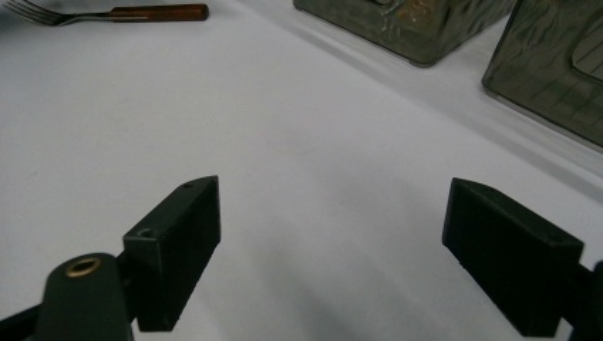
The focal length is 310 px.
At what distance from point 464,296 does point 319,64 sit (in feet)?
0.56

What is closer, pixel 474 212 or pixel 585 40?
pixel 474 212

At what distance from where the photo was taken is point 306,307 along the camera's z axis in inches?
4.89

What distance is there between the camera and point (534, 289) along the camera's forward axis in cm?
6.6

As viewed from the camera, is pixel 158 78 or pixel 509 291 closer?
pixel 509 291

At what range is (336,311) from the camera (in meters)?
0.12

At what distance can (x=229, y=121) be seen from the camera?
19.8 cm

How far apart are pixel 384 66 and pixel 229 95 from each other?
10.9cm

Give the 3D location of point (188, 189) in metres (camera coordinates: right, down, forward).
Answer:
(-0.031, 0.005, 0.084)

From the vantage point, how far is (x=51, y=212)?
16.8cm

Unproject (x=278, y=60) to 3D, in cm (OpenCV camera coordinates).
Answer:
(-1.7, -8.3, 23.3)

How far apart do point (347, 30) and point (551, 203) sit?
183mm

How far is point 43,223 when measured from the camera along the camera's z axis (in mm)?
164

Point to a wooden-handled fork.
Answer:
[107,14]

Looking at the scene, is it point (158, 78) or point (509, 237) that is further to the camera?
point (158, 78)

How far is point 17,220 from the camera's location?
16.7cm

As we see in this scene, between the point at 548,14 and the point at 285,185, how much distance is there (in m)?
0.15

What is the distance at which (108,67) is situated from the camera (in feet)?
0.83
